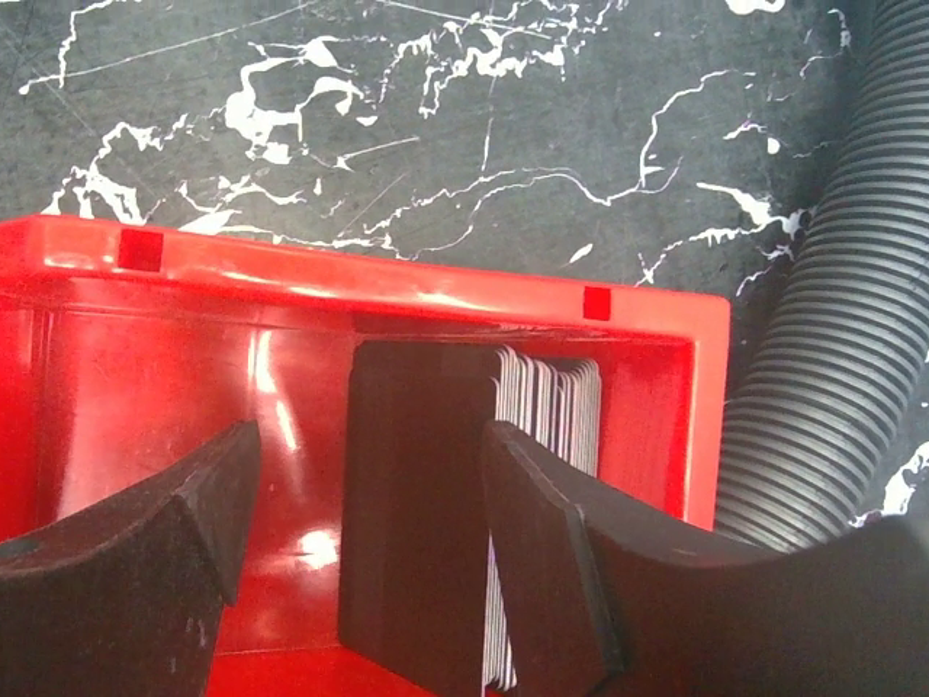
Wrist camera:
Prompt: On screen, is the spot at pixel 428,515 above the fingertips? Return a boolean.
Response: false

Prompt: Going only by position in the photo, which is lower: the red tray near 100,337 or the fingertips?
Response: the fingertips

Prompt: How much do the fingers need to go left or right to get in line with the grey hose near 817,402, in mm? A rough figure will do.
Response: right: 143 mm

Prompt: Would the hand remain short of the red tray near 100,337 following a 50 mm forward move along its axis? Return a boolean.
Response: false

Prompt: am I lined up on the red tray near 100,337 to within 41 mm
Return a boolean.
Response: false

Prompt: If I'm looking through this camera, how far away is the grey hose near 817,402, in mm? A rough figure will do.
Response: 199 mm

